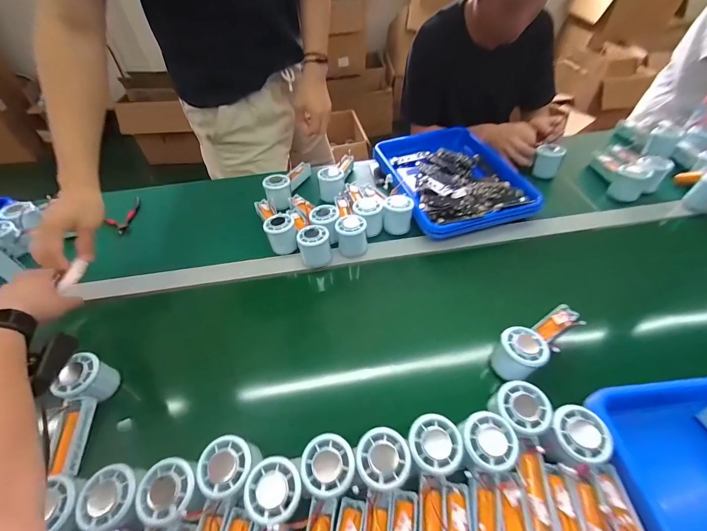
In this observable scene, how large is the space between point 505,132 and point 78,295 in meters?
0.862

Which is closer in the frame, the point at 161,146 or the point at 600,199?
the point at 600,199

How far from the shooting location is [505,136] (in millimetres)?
738

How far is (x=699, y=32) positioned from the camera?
41.17 inches

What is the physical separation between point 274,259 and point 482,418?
0.432m

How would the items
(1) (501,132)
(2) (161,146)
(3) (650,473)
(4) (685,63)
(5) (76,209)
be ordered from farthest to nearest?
(2) (161,146) → (4) (685,63) → (1) (501,132) → (5) (76,209) → (3) (650,473)

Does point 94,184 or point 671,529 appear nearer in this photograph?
point 671,529

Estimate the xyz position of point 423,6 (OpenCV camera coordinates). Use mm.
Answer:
(477, -1770, 2232)

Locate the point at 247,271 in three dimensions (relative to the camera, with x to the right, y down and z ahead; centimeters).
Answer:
(-19.6, 1.1, 60.1)

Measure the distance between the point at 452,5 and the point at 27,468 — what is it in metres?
1.090

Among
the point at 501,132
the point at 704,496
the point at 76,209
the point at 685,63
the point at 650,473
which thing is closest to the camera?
the point at 704,496

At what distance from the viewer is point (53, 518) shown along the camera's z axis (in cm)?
32.1

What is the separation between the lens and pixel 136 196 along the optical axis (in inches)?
28.90

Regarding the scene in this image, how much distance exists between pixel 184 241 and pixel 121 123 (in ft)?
6.163

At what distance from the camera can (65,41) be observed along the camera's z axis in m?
0.496

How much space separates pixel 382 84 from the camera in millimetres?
2478

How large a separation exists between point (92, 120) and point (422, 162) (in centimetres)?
63.4

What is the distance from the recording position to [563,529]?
326mm

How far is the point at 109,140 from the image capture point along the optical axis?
2089 millimetres

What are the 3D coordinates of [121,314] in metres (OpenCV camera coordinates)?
(-0.441, 0.093, 0.622)

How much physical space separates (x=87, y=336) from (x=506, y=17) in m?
1.055

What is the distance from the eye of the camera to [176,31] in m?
0.724
